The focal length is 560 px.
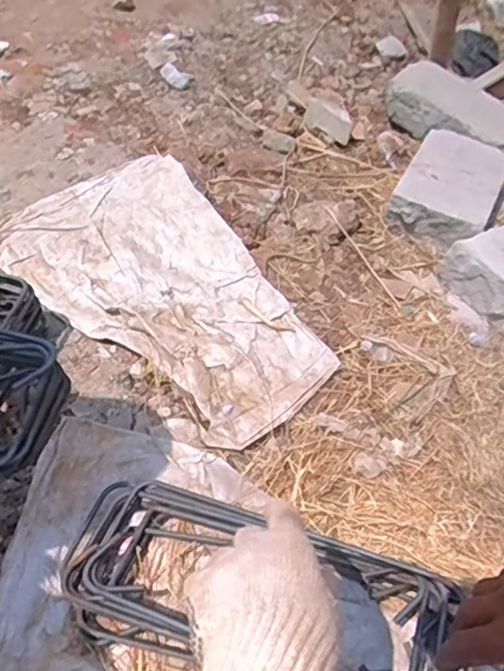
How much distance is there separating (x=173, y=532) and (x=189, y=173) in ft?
2.632

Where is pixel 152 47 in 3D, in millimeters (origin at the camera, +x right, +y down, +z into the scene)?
(-303, -880, 1768)

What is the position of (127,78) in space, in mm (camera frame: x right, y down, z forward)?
(-347, -716, 1605)

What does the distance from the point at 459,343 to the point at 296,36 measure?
141.9 centimetres

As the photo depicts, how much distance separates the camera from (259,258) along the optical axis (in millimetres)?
1123

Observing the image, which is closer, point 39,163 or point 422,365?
point 422,365

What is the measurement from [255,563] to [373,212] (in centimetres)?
107.4

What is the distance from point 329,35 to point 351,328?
1439 millimetres

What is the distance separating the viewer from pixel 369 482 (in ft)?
2.574

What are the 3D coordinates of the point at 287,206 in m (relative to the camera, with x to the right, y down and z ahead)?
(0.078, -0.286, 1.256)

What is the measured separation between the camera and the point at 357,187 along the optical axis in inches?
52.49

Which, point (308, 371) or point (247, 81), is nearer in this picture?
point (308, 371)

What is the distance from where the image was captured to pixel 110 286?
1.030m

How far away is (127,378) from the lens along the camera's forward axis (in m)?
0.918

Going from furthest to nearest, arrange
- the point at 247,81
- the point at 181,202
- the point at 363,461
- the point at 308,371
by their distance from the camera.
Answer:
the point at 247,81, the point at 181,202, the point at 308,371, the point at 363,461

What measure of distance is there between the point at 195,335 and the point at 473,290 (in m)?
0.557

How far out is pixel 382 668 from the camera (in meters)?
0.627

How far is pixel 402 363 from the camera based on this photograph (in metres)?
0.973

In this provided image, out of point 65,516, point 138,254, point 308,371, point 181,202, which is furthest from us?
point 181,202

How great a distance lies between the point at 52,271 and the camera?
1048mm

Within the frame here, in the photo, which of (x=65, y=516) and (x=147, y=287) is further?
(x=147, y=287)

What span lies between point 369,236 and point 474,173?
31.1cm

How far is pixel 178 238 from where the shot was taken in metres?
1.122
